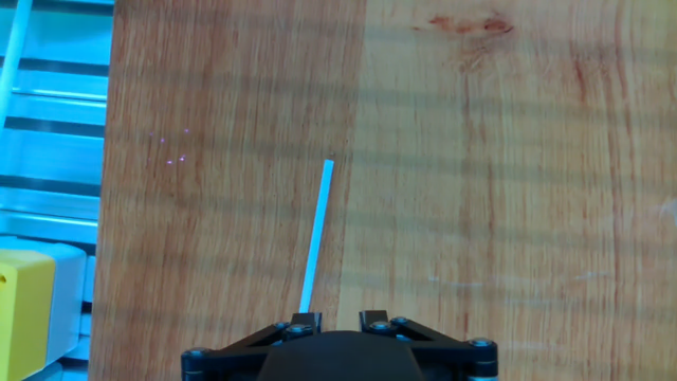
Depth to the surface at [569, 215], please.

304 mm.

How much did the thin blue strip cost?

I can't tell what the strip cost from the photo.

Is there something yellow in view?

Yes, at the lower left.

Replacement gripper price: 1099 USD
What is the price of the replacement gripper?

The replacement gripper costs 1099 USD.

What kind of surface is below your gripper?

It's a flat wooden surface with visible grain.

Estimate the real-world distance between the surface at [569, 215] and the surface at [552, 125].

58 mm.

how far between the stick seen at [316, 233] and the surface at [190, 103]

118 mm.

